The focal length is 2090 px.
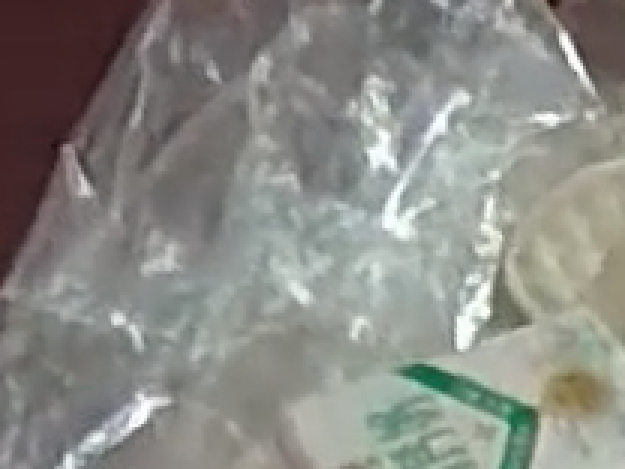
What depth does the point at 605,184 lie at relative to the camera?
0.701 meters

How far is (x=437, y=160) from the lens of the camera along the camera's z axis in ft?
2.301

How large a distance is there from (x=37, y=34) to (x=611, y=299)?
303mm

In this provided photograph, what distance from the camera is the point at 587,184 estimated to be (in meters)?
0.701

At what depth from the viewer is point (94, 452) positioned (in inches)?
24.43

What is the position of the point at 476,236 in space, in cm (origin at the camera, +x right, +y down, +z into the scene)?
(5.4, 0.1, 68.9)

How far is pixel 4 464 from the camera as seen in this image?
0.618 metres

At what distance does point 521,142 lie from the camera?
2.324 ft

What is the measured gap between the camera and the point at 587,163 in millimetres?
708

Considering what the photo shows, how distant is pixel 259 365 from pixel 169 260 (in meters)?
0.046

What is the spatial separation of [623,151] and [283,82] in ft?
0.389

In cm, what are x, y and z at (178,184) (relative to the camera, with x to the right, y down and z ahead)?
(-4.4, -1.6, 68.9)

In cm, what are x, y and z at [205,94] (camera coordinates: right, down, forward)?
(-3.5, -4.6, 69.3)

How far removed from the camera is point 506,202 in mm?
691

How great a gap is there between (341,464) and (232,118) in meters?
0.150

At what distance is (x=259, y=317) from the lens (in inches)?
26.23
